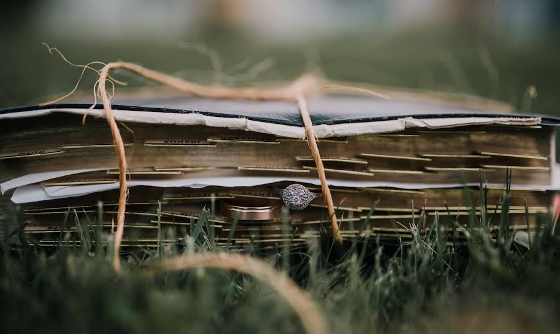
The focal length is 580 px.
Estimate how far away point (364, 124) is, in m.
0.239
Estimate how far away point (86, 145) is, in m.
0.242
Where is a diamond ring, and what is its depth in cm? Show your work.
Position in the image: (297, 196)
Endpoints: (282, 196), (318, 196)
Apparent size = 318 - 282 = 36 px
Real size ≈ 1.5 cm
Depth = focal length * real size / apparent size = 580 * 1.5 / 36 = 24.2 cm
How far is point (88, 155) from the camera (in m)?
0.244
